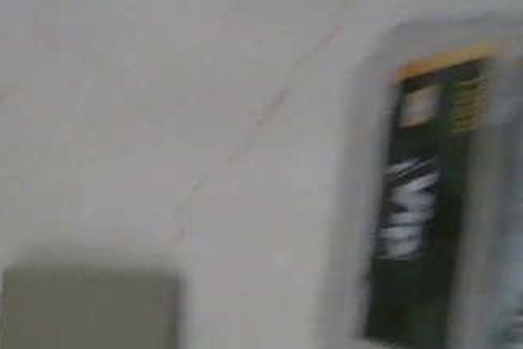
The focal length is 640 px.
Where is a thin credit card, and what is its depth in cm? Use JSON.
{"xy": [438, 112], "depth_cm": 18.8}
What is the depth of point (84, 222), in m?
0.271
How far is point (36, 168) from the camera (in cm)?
28.2
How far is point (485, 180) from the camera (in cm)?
17.4
